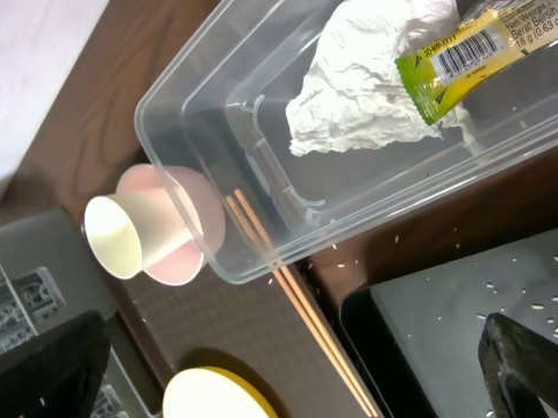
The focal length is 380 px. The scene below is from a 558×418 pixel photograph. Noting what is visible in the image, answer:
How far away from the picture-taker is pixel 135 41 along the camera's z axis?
37.4 cm

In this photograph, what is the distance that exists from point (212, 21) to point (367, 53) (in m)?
0.097

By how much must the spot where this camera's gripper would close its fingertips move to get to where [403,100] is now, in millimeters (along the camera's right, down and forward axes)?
(75, -102, 137)

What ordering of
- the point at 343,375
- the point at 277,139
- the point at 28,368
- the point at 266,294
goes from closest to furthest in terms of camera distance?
the point at 28,368 → the point at 277,139 → the point at 343,375 → the point at 266,294

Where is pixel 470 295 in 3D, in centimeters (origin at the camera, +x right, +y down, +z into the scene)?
(13.6, 6.1, 26.3)

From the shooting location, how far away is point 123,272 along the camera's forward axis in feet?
1.109

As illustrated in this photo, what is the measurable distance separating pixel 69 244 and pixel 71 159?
0.393ft

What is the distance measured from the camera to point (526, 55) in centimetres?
18.4

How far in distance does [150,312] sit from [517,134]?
452 millimetres

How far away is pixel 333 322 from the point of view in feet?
1.108

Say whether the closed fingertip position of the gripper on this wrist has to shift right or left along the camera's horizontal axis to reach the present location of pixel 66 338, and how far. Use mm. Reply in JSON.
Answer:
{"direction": "left", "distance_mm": 48}

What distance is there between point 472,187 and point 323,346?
0.193 m

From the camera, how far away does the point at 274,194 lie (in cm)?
32.4

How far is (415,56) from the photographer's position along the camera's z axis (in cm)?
20.3

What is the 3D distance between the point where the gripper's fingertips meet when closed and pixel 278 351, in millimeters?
309

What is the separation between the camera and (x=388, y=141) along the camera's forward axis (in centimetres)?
25.1

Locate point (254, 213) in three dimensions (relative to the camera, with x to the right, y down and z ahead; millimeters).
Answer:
(-22, 4, 344)

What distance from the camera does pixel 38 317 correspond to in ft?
1.553

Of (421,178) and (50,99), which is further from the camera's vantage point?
(50,99)

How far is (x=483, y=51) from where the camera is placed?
184mm

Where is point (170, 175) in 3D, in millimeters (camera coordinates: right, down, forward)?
(-70, -21, 245)

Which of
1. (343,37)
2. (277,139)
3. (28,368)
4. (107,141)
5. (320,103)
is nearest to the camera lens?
(28,368)

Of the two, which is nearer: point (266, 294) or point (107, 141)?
point (266, 294)

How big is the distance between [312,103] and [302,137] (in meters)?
0.025

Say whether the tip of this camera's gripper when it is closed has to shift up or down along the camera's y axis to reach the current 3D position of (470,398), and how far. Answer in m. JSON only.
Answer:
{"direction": "down", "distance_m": 0.112}

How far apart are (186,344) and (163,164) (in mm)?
302

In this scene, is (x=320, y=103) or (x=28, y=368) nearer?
(x=28, y=368)
